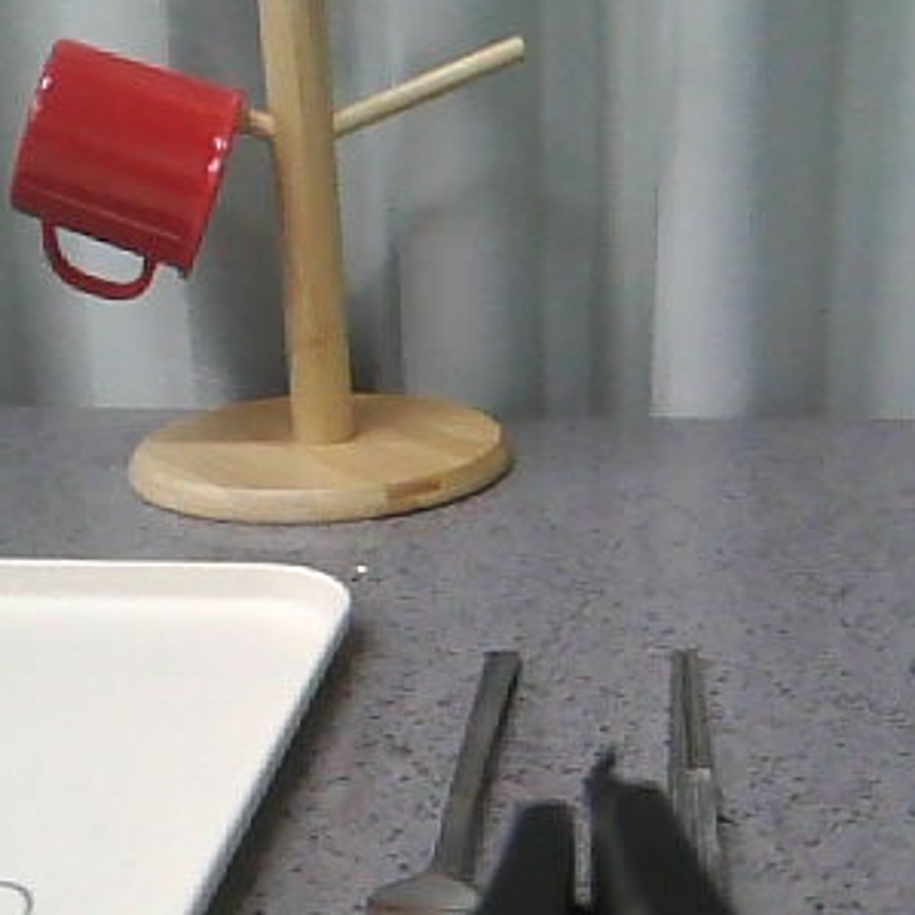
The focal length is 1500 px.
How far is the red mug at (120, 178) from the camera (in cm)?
49.8
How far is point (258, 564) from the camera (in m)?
0.468
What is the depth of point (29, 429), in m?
0.666
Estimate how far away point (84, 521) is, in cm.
55.1
